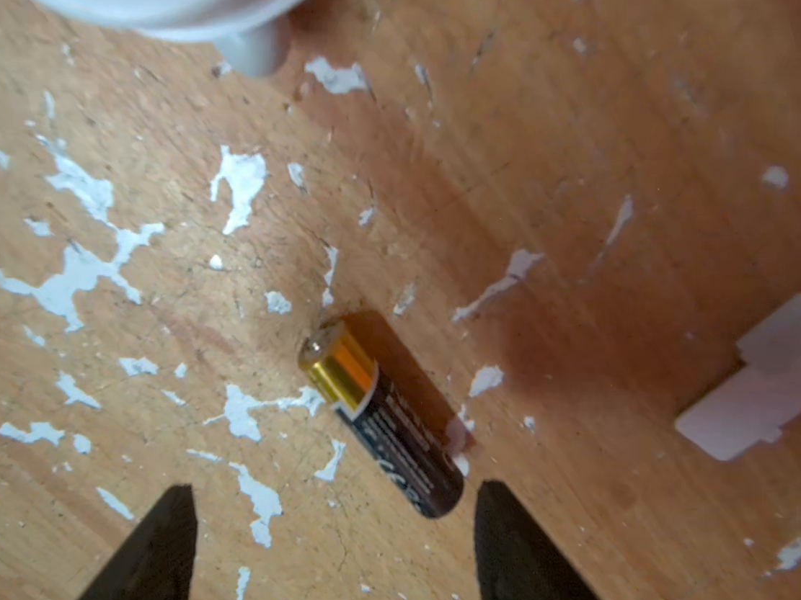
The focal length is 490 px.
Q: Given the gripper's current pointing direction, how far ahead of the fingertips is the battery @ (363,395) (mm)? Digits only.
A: 19
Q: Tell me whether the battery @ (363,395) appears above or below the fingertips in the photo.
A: above
